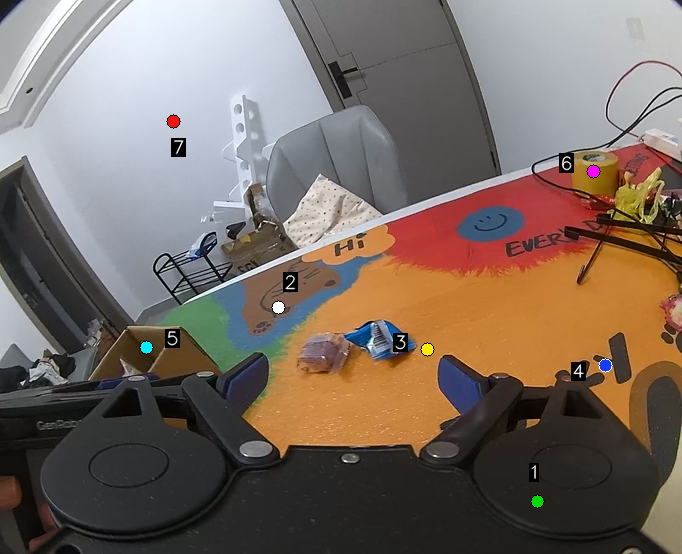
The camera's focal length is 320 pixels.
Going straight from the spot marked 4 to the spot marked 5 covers 20.5in.
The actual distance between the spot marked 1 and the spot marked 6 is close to 17.8in.
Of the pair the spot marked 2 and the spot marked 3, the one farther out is the spot marked 2.
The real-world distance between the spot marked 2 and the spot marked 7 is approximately 75.8in.
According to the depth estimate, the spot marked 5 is 14.7in from the camera.
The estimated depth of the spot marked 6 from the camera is 12.6in.
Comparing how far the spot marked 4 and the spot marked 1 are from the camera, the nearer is the spot marked 1.
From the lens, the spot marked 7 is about 65.1in away.
